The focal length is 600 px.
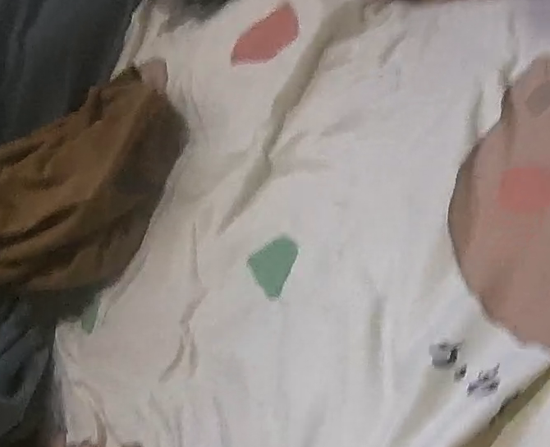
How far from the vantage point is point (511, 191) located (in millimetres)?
340

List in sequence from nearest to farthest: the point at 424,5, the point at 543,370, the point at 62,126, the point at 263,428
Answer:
the point at 543,370 < the point at 263,428 < the point at 424,5 < the point at 62,126

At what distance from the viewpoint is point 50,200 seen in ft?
1.73

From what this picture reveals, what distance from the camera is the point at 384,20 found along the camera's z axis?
540 millimetres

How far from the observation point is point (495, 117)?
38.1cm

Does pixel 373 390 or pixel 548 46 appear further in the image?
pixel 548 46

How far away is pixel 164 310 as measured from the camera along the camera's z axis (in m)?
0.47

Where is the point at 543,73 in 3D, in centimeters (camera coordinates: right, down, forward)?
(17.6, -10.7, 37.8)

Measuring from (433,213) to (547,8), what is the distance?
0.673 ft

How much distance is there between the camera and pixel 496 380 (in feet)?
0.89

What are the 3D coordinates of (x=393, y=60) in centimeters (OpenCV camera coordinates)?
(9.3, -13.7, 48.7)

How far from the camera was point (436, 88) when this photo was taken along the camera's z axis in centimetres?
43.1

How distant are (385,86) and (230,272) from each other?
18.7cm

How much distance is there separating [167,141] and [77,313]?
0.18m

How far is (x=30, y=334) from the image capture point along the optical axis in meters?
0.53

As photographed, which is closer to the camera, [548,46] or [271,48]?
[548,46]

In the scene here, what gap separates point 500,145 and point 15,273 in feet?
1.31

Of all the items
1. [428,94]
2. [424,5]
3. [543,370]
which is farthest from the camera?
[424,5]

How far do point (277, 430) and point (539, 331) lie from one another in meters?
0.16

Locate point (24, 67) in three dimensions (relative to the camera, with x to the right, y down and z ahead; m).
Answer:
(-0.296, -0.189, 0.660)

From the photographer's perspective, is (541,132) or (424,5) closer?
(541,132)

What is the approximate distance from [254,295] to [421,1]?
13.79 inches

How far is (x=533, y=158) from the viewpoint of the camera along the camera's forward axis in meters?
0.34
